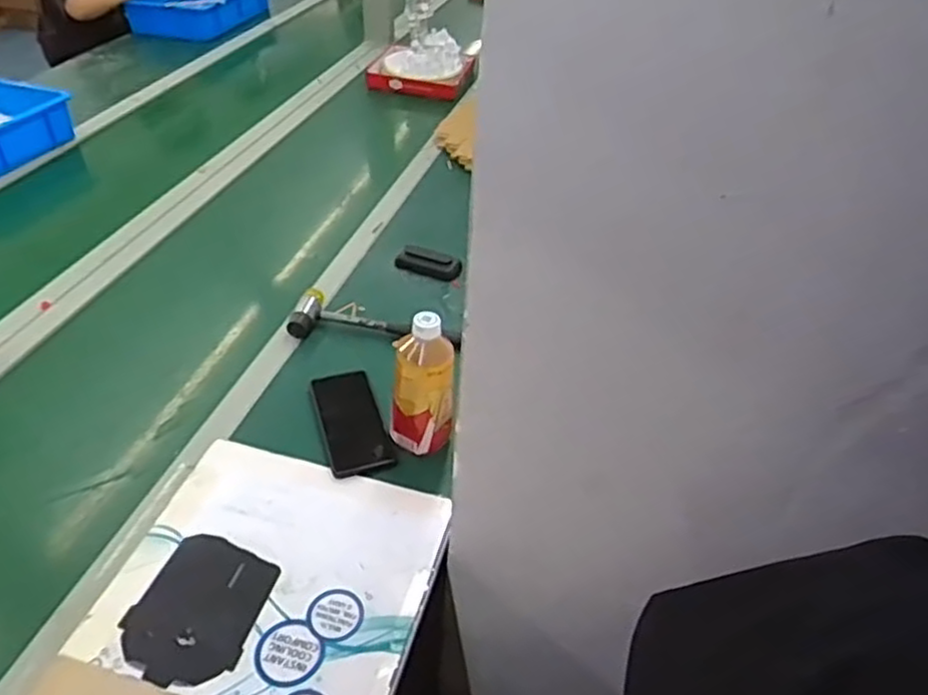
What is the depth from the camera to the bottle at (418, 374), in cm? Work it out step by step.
Edges: (427, 310), (419, 456)
Real span across the view ≈ 17.2 cm
Span in pixels = √((427 - 419)² + (456 - 310)²) = 146 px
Focal length ≈ 690 px
Distance from the camera = focal length × real span / span in pixels = 690 × 17.2 / 146 = 81.3 cm
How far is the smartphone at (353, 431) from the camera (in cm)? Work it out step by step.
Edges: (337, 374), (367, 474)
Real span across the view ≈ 13.3 cm
Span in pixels = √((367 - 337)² + (474 - 374)²) = 104 px
Distance from the camera = focal length × real span / span in pixels = 690 × 13.3 / 104 = 88.2 cm
